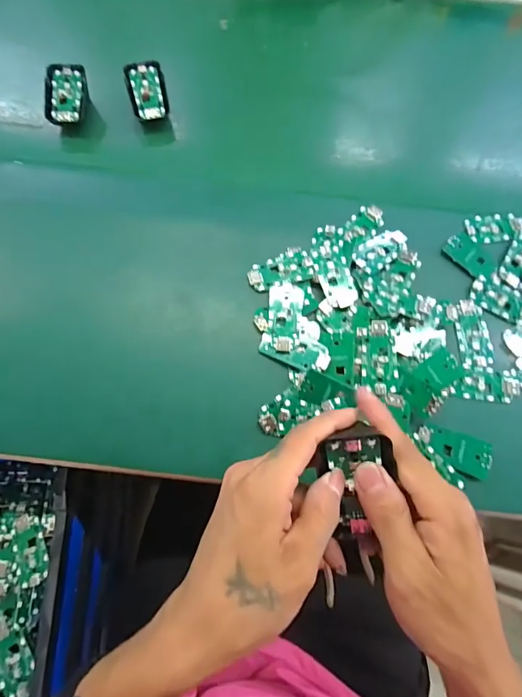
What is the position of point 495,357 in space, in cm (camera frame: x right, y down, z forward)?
(22.4, 0.6, 40.1)

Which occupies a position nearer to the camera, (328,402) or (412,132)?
(328,402)

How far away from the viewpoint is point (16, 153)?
0.441 metres

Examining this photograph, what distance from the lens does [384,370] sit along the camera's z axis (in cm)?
37.4

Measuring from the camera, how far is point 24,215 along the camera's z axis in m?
0.419

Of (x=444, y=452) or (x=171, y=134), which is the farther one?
(x=171, y=134)

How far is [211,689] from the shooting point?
0.427 m

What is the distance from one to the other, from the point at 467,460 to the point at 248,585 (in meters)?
0.242

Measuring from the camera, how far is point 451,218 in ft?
1.441

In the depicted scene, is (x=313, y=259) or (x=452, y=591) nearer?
(x=452, y=591)

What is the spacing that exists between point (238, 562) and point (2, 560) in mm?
334

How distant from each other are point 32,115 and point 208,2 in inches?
13.27

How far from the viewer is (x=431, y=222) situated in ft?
1.458

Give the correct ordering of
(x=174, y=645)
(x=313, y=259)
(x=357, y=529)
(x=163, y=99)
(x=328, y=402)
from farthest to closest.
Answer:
(x=163, y=99), (x=313, y=259), (x=328, y=402), (x=357, y=529), (x=174, y=645)

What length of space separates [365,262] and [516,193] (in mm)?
230

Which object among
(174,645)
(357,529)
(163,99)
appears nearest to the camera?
(174,645)

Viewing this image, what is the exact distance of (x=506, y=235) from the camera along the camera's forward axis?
432mm

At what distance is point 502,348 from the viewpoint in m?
0.406

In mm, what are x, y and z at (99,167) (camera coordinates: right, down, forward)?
(-189, -214, 462)

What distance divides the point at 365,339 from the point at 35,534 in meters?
0.381

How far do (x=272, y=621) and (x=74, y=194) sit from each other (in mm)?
437

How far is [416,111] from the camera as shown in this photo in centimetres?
85.4

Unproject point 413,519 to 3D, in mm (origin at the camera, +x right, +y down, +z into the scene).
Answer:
(88, 97, 248)
